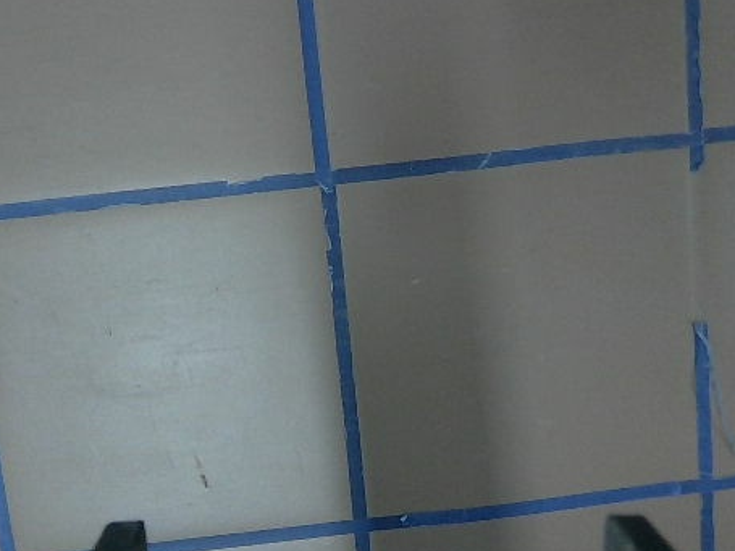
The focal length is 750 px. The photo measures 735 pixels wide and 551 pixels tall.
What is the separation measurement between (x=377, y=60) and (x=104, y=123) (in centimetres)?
17.7

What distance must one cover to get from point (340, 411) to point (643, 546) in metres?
0.38

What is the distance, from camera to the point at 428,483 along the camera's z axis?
51.8 centimetres

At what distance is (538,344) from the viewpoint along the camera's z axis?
51.2 cm

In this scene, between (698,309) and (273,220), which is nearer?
(273,220)

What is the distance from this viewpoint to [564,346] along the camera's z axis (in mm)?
514

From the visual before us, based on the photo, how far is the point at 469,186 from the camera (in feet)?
1.61

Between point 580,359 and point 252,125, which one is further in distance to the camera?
point 580,359

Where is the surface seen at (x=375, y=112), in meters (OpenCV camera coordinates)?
(0.005, -0.104, 0.477)

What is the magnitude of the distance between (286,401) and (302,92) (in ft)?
0.66

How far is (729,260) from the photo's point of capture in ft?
1.70

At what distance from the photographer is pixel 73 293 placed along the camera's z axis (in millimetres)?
473

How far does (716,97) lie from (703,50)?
0.102 feet

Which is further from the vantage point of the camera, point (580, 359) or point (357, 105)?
point (580, 359)

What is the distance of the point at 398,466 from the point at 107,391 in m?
0.20

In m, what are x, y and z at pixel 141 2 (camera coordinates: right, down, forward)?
(-0.140, -0.169, 0.452)

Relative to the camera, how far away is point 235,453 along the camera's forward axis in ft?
1.64

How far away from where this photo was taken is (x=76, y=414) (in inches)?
19.11

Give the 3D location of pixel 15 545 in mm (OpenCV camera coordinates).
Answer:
(-239, 183, 494)

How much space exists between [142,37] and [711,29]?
14.19 inches

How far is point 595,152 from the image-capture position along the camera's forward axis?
19.53 inches
